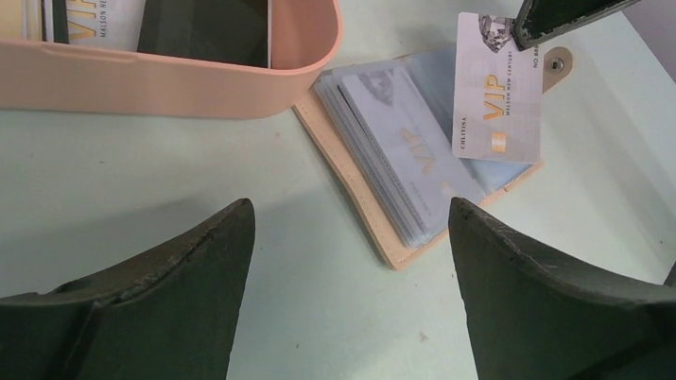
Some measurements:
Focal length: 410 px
(1) Can you tell me whether the black card at (x=207, y=3) or the white-grey VIP card at (x=499, y=71) is closer to the camera?
Solution: The black card
(2) How long is the white-grey VIP card at (x=499, y=71)? A rough figure will do.
Solution: About 0.08 meters
(3) Looking at the picture, what's the actual width of the white-grey VIP card at (x=499, y=71)? A rough figure will do.
Solution: About 0.05 meters
